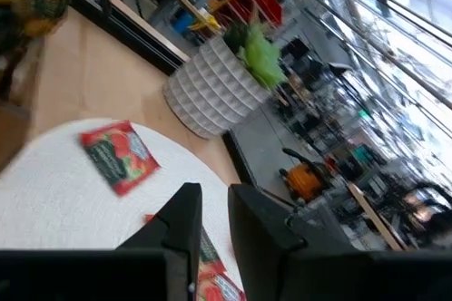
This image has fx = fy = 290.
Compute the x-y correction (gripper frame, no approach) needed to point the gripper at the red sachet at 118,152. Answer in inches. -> The in-plane displacement from the gripper axis to the red sachet at 118,152 amounts to 3.0 in left and 2.2 in down.
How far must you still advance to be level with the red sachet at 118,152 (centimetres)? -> I'd say 16.2 cm.
